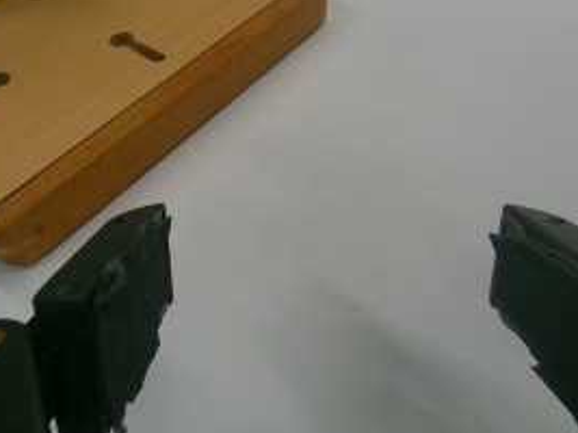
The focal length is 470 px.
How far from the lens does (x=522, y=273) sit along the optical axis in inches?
3.28

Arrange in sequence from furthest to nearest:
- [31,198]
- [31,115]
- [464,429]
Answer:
[31,115]
[31,198]
[464,429]

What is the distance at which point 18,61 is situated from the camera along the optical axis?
17.8cm

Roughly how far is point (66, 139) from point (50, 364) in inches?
4.16

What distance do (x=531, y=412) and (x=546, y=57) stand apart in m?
0.150

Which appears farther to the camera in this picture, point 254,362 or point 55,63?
point 55,63

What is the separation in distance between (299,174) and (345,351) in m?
0.066

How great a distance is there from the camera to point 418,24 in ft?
0.712

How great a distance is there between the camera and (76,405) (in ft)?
0.222

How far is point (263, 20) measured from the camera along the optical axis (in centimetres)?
18.8

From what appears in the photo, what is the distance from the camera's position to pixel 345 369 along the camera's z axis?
0.129 meters

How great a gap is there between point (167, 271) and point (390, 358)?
69 millimetres

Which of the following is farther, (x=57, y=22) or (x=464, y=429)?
(x=57, y=22)

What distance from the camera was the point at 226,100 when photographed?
187 millimetres

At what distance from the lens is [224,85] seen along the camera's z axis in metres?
0.181

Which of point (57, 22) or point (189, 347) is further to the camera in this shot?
point (57, 22)

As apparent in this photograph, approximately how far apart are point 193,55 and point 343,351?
119mm

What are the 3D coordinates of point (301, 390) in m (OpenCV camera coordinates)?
(0.004, 0.047, 0.126)

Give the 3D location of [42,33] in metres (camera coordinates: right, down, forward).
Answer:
(-0.100, -0.074, 0.188)

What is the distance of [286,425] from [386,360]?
32mm

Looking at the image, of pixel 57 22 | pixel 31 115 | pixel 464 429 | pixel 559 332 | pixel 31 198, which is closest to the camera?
pixel 559 332

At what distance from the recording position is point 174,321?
139 millimetres

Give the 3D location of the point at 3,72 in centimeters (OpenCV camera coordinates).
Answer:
(-10.7, -5.4, 17.5)
